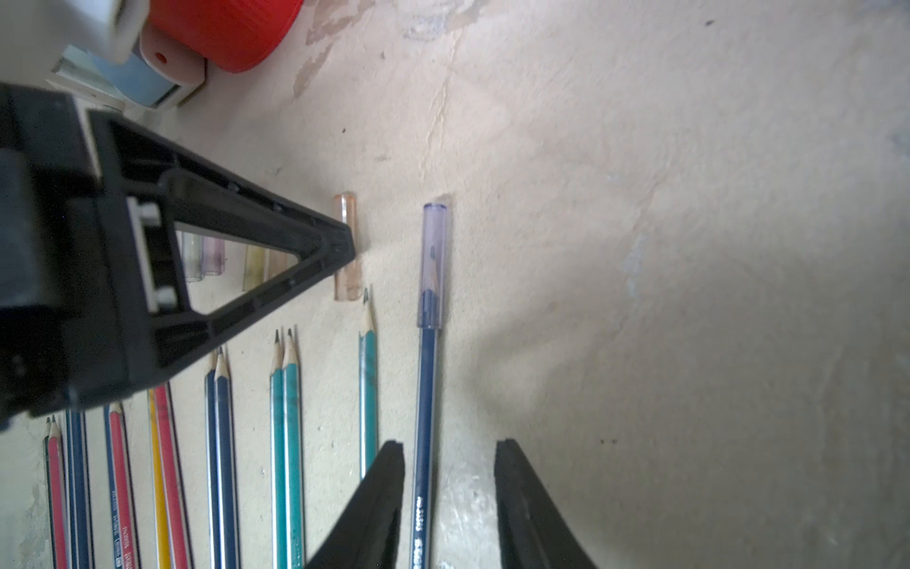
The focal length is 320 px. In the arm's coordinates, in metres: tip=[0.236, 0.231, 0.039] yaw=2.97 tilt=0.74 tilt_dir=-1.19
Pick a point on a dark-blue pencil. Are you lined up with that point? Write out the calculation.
Dark-blue pencil: at (427, 394)
Going straight down, the gripper lands at: (483, 437)
Gap right in the image ≈ -0.023 m
Gap up in the image ≈ 0.013 m
Image right, in the arm's axes = (cos(yaw), sin(yaw)) = (cos(2.97), sin(2.97)) = (-0.985, 0.171)
Image up, in the arm's axes = (-sin(yaw), cos(yaw)) = (-0.171, -0.985)
Move = gap right * image right + gap up * image up = -0.023 * (-0.985, 0.171) + 0.013 * (-0.171, -0.985) = (0.020, -0.017) m
Target = tip + move = (0.236, 0.231) + (0.020, -0.017) = (0.256, 0.214) m
Distance to move = sqrt(0.020^2 + (-0.017)^2) = 0.026 m
Lined up (within 0.02 m)? 0.026 >= 0.02, so no
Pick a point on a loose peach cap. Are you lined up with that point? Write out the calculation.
Loose peach cap: at (347, 283)
Going straight down, the gripper lands at: (483, 437)
Gap right in the image ≈ -0.068 m
Gap up in the image ≈ 0.058 m
Image right, in the arm's axes = (cos(yaw), sin(yaw)) = (cos(2.97), sin(2.97)) = (-0.985, 0.171)
Image up, in the arm's axes = (-sin(yaw), cos(yaw)) = (-0.171, -0.985)
Move = gap right * image right + gap up * image up = -0.068 * (-0.985, 0.171) + 0.058 * (-0.171, -0.985) = (0.057, -0.069) m
Target = tip + move = (0.236, 0.231) + (0.057, -0.069) = (0.293, 0.162) m
Distance to move = sqrt(0.057^2 + (-0.069)^2) = 0.089 m
Lined up (within 0.02 m)? 0.089 >= 0.02, so no
